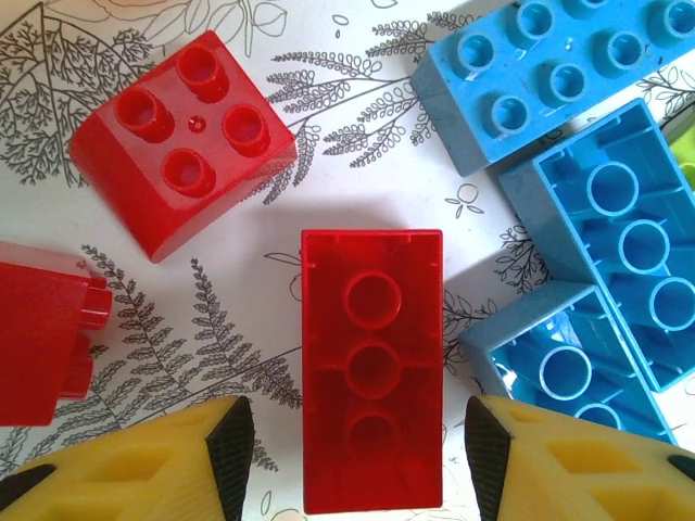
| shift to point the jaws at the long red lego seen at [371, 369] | right 0.3 cm, up 1.0 cm |
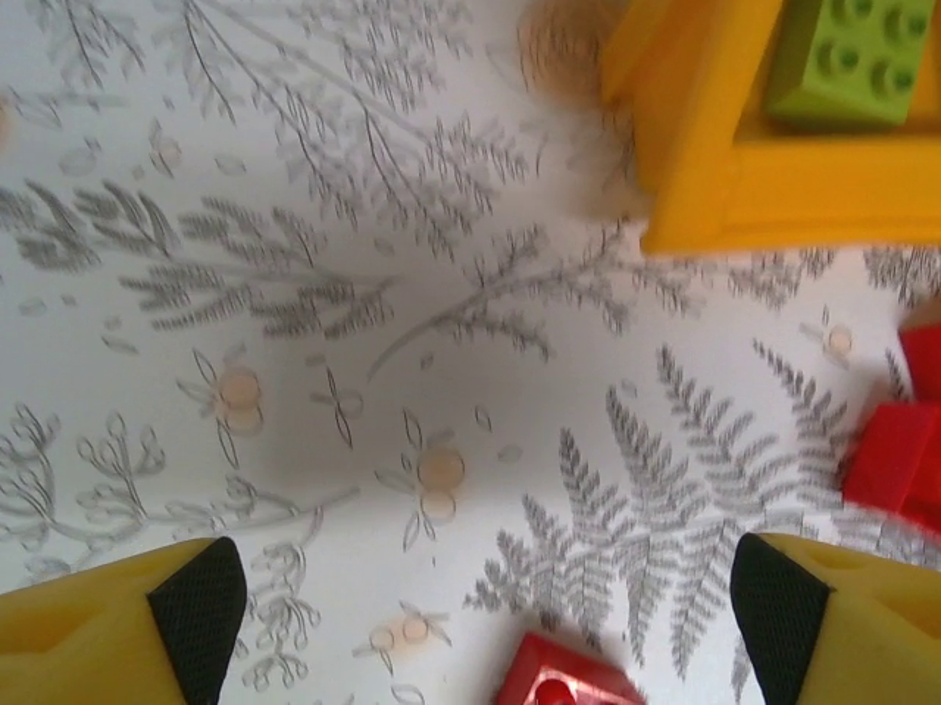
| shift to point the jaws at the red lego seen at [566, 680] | right 2.1 cm, down 6.1 cm |
